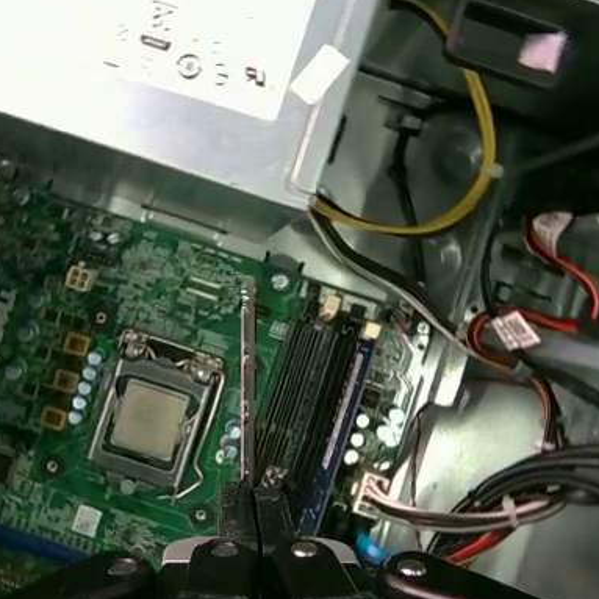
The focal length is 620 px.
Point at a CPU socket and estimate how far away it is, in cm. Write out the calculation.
Pixel: (164, 385)
Endpoints: (135, 481), (176, 344)
Size in pixels = √((176 - 135)² + (481 - 344)²) = 143 px
Actual size ≈ 6.7 cm
Distance = focal length · actual size / size in pixels = 620 · 6.7 / 143 = 29.0 cm
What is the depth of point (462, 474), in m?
0.315
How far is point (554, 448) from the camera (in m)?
0.257
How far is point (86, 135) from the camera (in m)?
0.160
